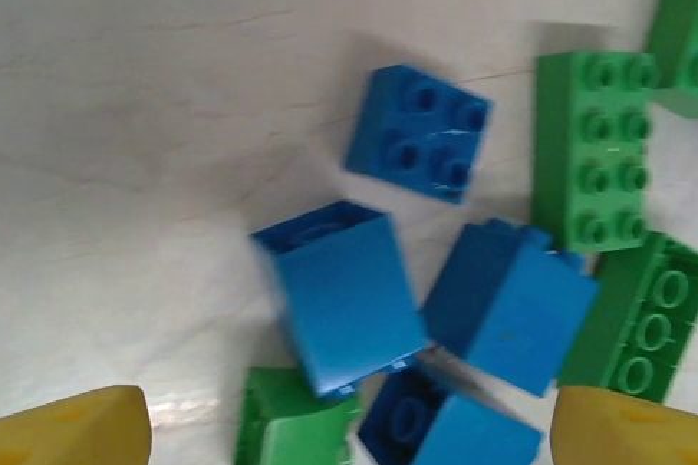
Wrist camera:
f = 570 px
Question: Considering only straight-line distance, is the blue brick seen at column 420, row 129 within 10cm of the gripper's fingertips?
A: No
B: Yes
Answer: B

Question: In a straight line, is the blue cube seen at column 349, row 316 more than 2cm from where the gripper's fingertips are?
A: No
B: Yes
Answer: B

